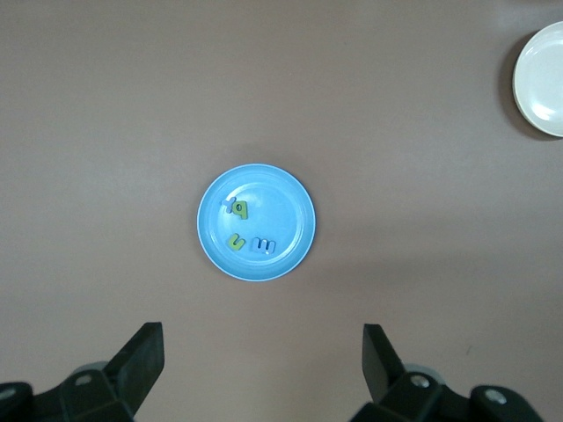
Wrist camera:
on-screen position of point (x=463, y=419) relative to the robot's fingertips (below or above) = below
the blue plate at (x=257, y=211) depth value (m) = 0.599
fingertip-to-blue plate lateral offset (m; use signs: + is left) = +0.038
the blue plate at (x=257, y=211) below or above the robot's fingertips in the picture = above
